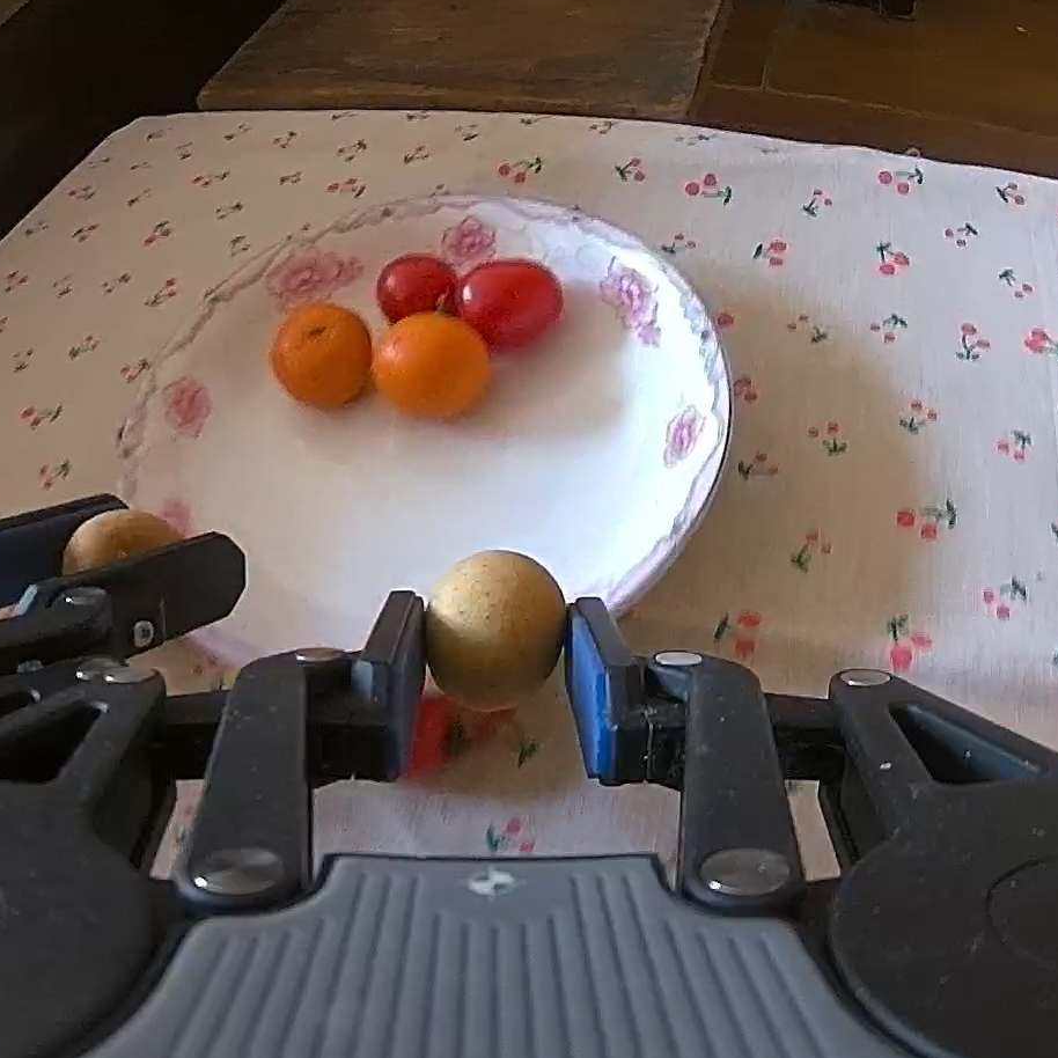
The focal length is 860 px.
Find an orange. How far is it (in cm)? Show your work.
Pixel: (433, 360)
Edges: (374, 354), (488, 374)
Apparent size = sqrt((488 - 374)^2 + (374 - 354)^2) = 116 px
True size ≈ 3.6 cm
Depth = focal length * true size / apparent size = 860 * 3.6 / 116 = 26.7 cm
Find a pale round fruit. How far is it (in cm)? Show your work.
Pixel: (497, 605)
Edges: (496, 550), (496, 708)
Apparent size = 708 - 550 = 158 px
True size ≈ 2.6 cm
Depth = focal length * true size / apparent size = 860 * 2.6 / 158 = 14.2 cm
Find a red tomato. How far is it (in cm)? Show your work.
Pixel: (511, 303)
Edges: (478, 267), (543, 332)
Apparent size = sqrt((543 - 478)^2 + (332 - 267)^2) = 92 px
True size ≈ 3.0 cm
Depth = focal length * true size / apparent size = 860 * 3.0 / 92 = 28.0 cm
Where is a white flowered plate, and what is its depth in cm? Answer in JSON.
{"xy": [587, 460], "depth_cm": 25.7}
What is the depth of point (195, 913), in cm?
5.3
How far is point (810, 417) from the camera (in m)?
0.26
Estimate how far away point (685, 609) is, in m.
0.23
